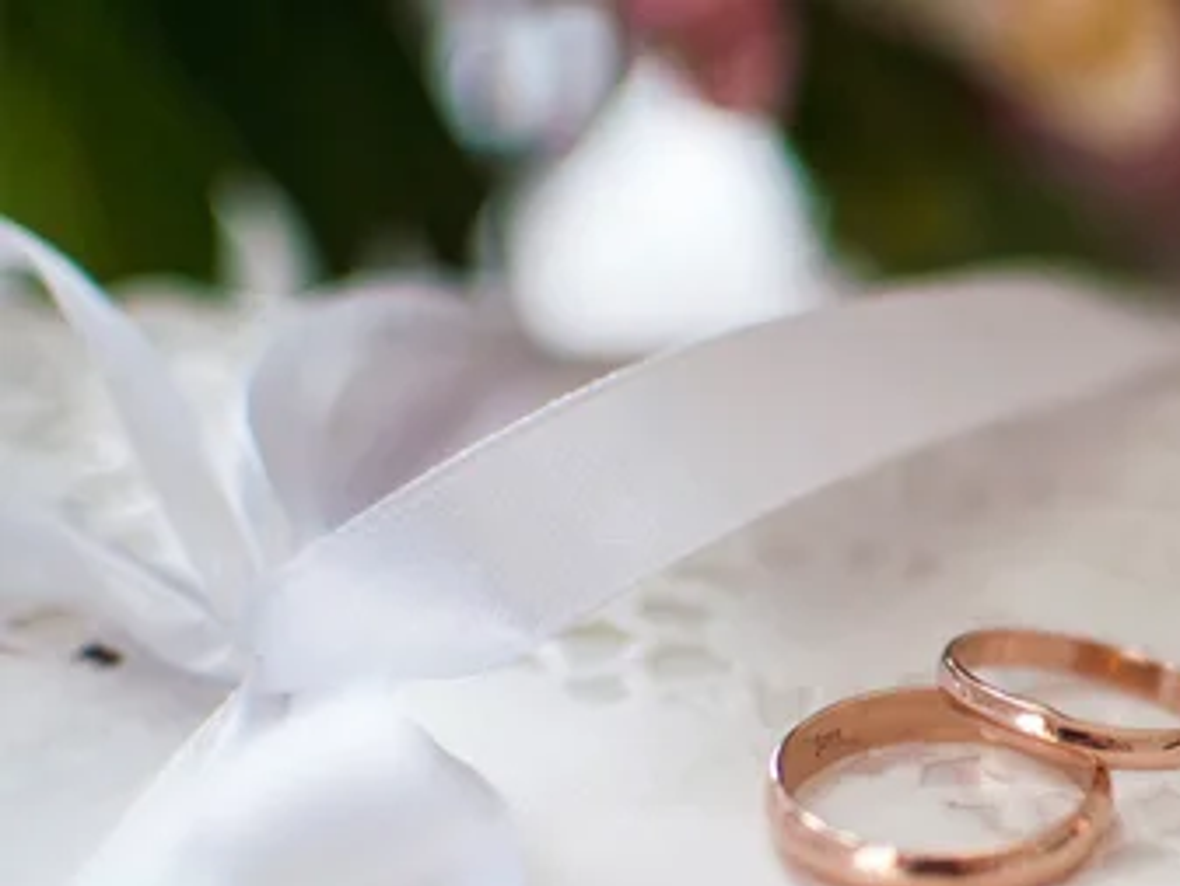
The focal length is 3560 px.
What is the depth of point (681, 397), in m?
0.252
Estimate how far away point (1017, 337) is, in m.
0.285
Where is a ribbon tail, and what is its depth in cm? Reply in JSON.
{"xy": [674, 481], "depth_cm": 24.9}
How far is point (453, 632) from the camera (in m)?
0.239
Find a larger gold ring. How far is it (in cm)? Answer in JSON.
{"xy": [926, 866], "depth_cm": 22.6}
